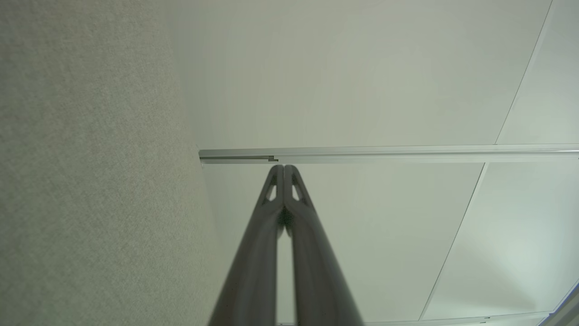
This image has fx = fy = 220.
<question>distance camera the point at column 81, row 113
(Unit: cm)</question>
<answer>16.3 cm from the camera.</answer>
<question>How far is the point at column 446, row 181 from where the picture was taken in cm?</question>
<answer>Its depth is about 68.3 cm.</answer>
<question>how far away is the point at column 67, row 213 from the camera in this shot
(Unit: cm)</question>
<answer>Maybe 15.0 cm.</answer>
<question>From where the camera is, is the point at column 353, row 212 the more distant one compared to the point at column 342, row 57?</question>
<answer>yes</answer>
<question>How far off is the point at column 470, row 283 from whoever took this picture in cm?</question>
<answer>The camera is 84.0 cm from the point at column 470, row 283.</answer>
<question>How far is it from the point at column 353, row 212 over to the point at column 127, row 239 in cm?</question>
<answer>My estimate is 65.7 cm.</answer>
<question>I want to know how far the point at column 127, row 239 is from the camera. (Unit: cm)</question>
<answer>Approximately 20.6 cm.</answer>
